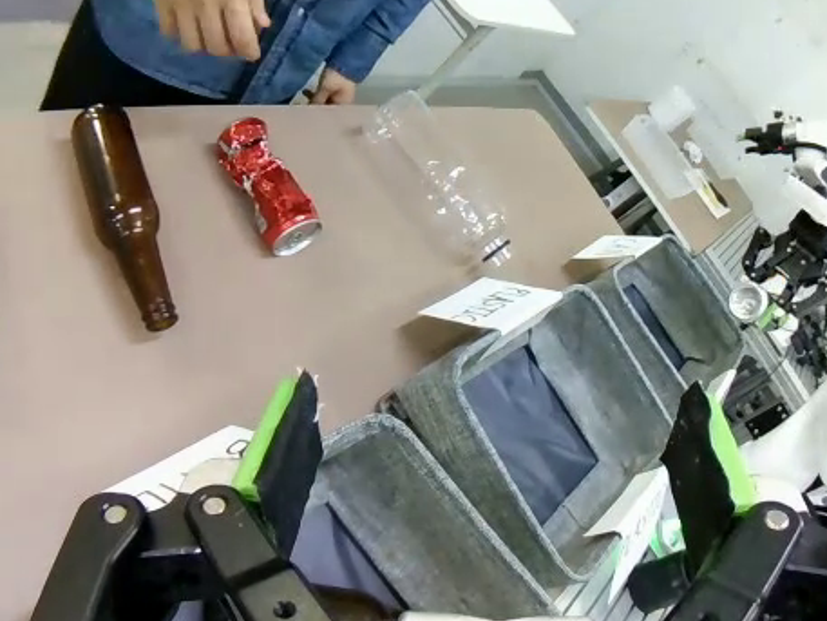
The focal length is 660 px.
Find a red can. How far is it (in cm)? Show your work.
Location: (270, 180)
Endpoints: (233, 122), (302, 249)
Size in pixels = sqrt((302 - 233)^2 + (249 - 122)^2) = 145 px
Actual size ≈ 13.9 cm
Depth = focal length * actual size / size in pixels = 660 * 13.9 / 145 = 63.3 cm
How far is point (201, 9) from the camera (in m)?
0.447
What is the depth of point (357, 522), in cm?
47.5
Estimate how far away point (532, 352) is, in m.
0.751
